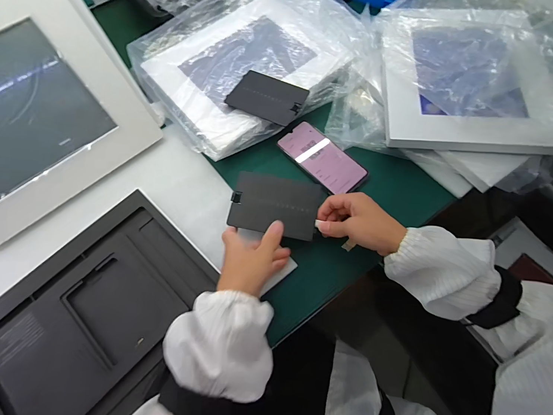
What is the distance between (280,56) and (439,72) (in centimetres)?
26.2

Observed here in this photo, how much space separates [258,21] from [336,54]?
172 mm

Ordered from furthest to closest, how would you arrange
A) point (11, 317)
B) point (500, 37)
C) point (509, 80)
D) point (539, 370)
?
1. point (500, 37)
2. point (509, 80)
3. point (11, 317)
4. point (539, 370)

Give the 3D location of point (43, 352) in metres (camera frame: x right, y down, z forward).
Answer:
(-0.279, 0.174, 0.355)

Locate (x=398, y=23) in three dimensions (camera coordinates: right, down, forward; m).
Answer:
(0.212, -0.321, 0.515)

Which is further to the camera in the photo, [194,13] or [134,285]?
[194,13]

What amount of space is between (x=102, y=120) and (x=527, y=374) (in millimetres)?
608

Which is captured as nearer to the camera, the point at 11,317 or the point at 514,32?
the point at 11,317

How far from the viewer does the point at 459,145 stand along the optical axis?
43.1 centimetres

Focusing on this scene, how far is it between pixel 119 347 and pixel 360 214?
33.8 centimetres

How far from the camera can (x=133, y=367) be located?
13.86 inches

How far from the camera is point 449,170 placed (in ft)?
1.480

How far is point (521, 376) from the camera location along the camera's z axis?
0.975 feet

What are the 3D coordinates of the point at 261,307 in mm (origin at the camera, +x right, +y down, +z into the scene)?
(-15, 98, 290)

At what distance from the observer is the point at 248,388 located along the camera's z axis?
0.262m

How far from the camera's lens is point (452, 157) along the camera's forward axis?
444mm

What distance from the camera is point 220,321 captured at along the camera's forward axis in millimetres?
255

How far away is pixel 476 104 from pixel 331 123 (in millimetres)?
209

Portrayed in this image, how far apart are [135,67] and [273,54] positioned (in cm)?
25.0

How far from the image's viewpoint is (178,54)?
1.764 feet

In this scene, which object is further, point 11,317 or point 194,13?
point 194,13

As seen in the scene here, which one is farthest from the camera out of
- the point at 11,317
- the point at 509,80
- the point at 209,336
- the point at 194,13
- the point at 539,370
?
the point at 194,13

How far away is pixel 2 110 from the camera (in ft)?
1.265
